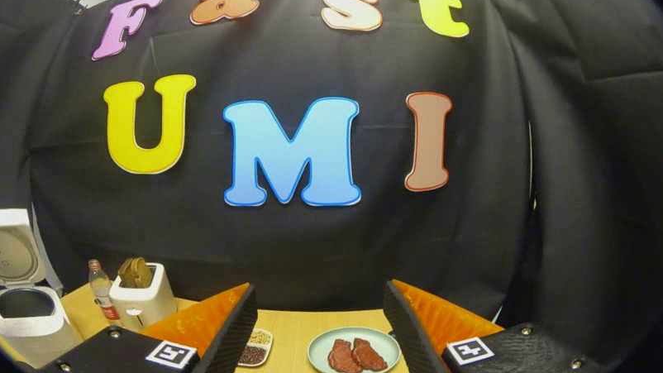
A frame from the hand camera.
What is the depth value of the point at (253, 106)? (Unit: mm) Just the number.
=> 625
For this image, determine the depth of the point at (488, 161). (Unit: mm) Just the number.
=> 667
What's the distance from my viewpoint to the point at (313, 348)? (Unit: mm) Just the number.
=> 474
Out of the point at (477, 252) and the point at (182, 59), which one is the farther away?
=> point at (477, 252)
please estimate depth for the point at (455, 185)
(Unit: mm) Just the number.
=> 701
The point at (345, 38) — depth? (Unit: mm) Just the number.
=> 636
